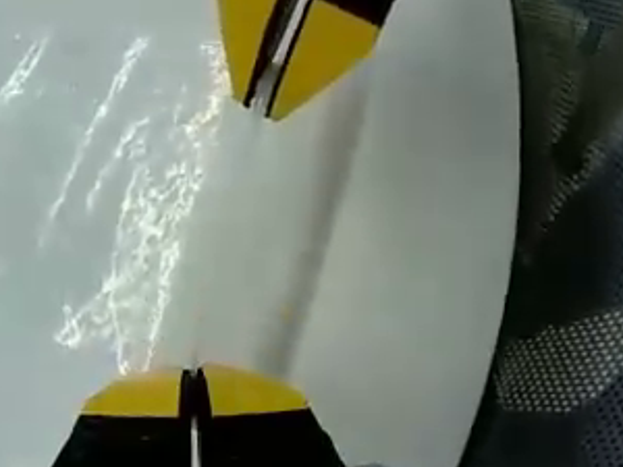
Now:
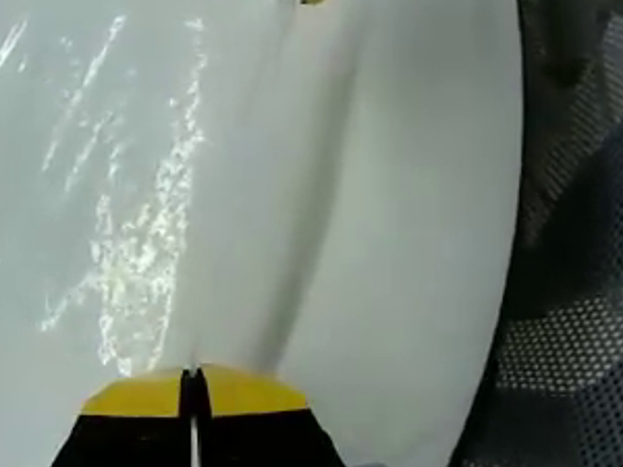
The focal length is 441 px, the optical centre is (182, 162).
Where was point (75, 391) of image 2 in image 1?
hidden
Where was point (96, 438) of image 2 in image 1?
on the gripper
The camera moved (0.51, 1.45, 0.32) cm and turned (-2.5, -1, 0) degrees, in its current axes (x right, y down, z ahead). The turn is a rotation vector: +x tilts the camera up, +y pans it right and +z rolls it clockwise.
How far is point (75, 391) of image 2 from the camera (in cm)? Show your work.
Same point in image 1: hidden, so can't triangulate
Depth by eye: about 15.8 cm
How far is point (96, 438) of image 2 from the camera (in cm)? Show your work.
Same point in image 1: it moves with the camera, so can't triangulate
Depth by eye: about 7.4 cm
